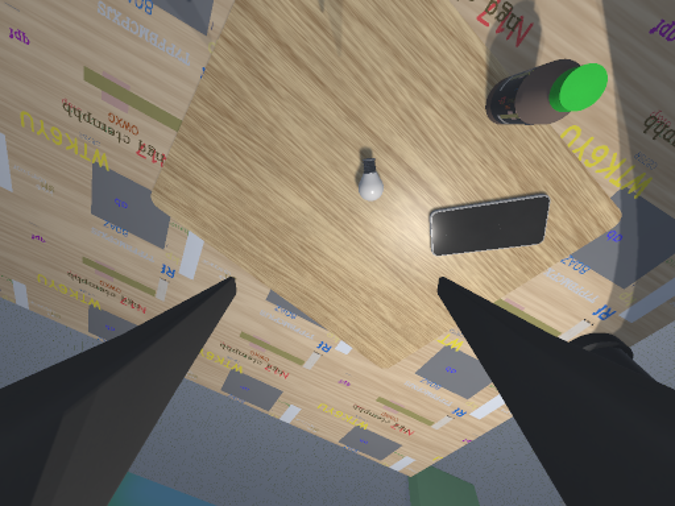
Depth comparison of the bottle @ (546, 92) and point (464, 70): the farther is point (464, 70).
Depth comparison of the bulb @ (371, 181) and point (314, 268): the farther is point (314, 268).
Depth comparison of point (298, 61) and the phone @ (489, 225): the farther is the phone @ (489, 225).
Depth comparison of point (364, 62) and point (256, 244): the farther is point (256, 244).
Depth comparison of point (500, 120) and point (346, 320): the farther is point (346, 320).
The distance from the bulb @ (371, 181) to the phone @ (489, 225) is 18 centimetres.
